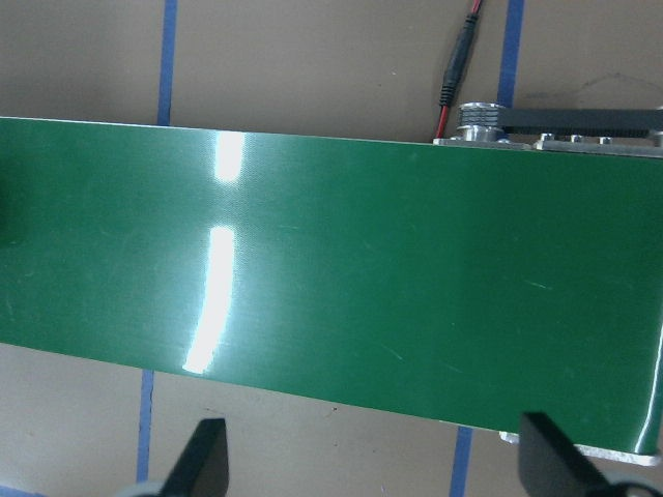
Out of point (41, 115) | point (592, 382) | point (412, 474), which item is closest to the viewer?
point (592, 382)

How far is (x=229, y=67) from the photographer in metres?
0.346

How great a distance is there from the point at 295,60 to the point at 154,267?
0.171m

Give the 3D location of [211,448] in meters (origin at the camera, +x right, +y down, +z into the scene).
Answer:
(-0.033, 0.053, 0.126)

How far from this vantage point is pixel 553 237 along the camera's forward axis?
24.8cm

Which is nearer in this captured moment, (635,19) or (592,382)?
(592,382)

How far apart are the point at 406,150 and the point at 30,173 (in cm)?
23.9

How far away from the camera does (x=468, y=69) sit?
0.314 meters

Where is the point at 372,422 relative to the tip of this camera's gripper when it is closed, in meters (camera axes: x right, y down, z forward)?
(0.014, 0.069, 0.187)

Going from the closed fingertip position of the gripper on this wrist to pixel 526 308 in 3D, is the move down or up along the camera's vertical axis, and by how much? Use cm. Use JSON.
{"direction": "up", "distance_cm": 2.7}

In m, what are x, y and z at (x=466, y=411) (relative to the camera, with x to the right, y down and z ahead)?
(0.070, 0.091, 0.261)

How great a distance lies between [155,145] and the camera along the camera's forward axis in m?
0.288

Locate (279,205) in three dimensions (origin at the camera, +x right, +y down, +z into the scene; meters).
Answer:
(-0.034, -0.023, 0.276)

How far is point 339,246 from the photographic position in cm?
27.1

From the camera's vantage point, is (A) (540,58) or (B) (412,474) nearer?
(A) (540,58)

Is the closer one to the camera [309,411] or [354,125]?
[354,125]

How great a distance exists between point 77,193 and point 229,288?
0.382ft

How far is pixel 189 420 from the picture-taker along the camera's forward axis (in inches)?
14.76

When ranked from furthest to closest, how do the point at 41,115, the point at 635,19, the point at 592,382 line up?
the point at 41,115
the point at 635,19
the point at 592,382

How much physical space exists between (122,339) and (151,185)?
0.321 feet

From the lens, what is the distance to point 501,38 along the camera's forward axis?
0.309m

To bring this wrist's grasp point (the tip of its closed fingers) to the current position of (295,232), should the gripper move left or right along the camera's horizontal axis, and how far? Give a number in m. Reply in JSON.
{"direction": "left", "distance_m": 0.035}

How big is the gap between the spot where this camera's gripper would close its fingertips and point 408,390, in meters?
0.113

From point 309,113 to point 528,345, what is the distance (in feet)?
0.679

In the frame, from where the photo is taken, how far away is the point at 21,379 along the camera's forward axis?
403 millimetres

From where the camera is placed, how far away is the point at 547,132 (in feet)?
0.870

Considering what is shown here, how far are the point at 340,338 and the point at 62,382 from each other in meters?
0.266
